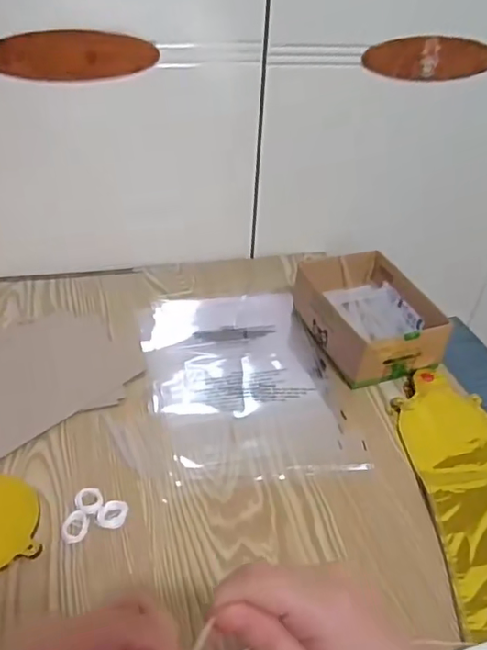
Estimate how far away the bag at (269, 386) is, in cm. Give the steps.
Opposite edges: (150, 408), (343, 409)
Physical size: about 22.7 cm
Apparent size = sqrt((343 - 150)^2 + (409 - 408)^2) = 193 px
Focal length: about 540 px
Distance from the camera = focal length * physical size / apparent size = 540 * 22.7 / 193 = 63.5 cm
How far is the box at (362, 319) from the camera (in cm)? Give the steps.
Opposite edges: (299, 319), (449, 319)
Physical size: about 18.9 cm
Apparent size = 449 - 299 = 150 px
Distance from the camera = focal length * physical size / apparent size = 540 * 18.9 / 150 = 68.0 cm
